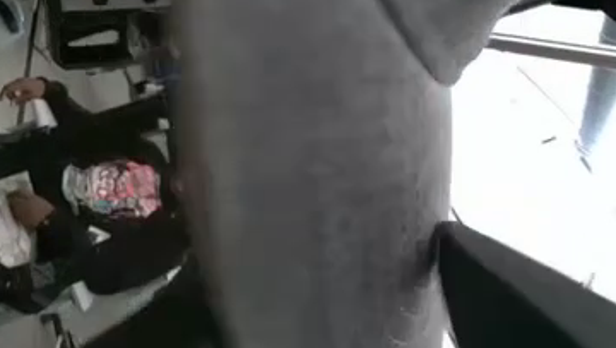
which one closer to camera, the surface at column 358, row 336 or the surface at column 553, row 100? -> surface at column 358, row 336
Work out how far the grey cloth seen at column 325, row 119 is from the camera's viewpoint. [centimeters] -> 8.3
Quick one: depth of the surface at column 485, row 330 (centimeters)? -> 8.7
